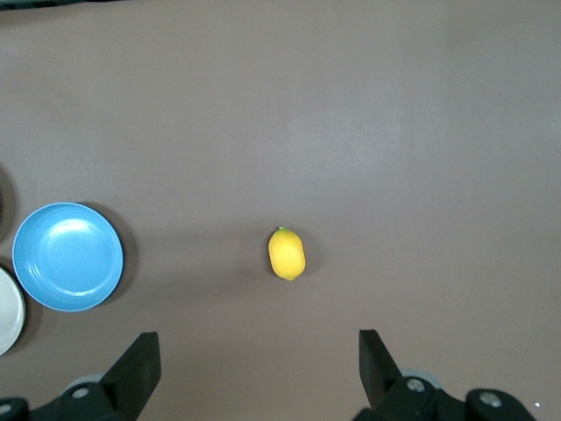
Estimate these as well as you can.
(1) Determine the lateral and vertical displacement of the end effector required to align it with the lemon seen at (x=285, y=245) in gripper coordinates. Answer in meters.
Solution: 0.019m right, 0.040m down
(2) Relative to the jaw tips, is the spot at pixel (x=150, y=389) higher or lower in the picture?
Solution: lower
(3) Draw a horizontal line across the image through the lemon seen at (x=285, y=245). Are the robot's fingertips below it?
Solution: yes
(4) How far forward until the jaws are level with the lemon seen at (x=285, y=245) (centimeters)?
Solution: roughly 38.8cm
